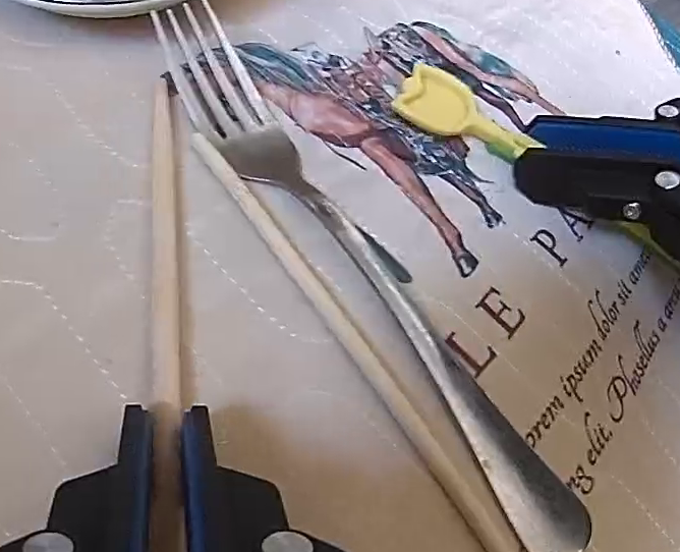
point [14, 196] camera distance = 5.6 in.
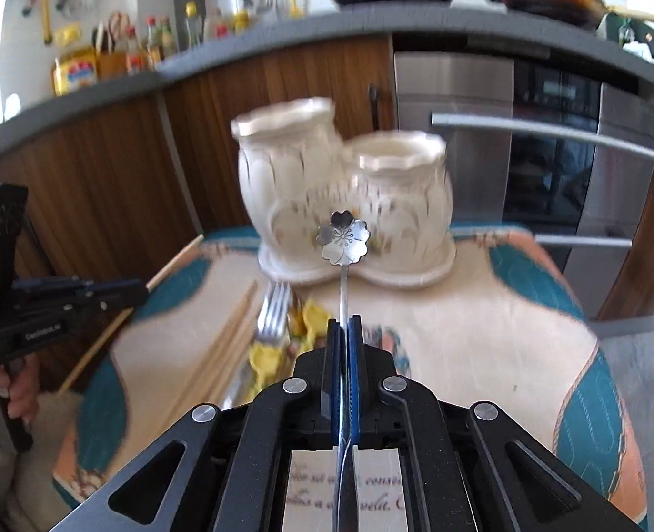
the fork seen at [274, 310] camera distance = 10.0 in.
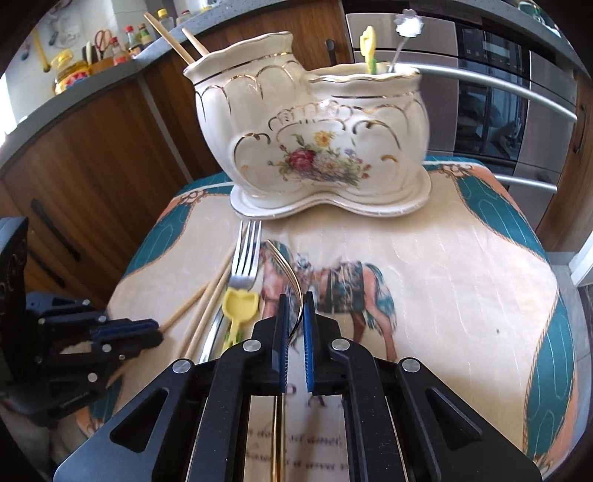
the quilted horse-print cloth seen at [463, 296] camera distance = 4.7 in.
